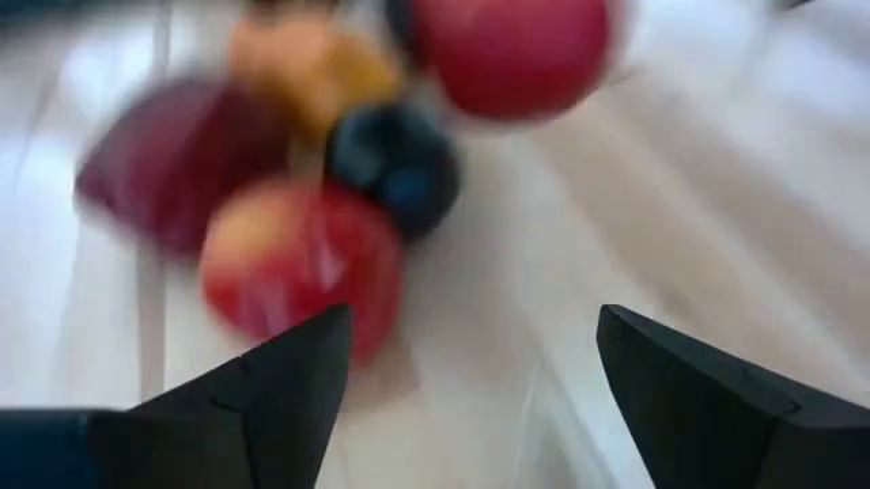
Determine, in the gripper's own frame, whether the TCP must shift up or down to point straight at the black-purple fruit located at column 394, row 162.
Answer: up
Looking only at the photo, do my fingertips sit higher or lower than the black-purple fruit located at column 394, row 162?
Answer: lower
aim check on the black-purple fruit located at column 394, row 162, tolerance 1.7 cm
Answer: no
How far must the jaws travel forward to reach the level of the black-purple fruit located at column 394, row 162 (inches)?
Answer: 2.4
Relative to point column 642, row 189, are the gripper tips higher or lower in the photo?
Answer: lower
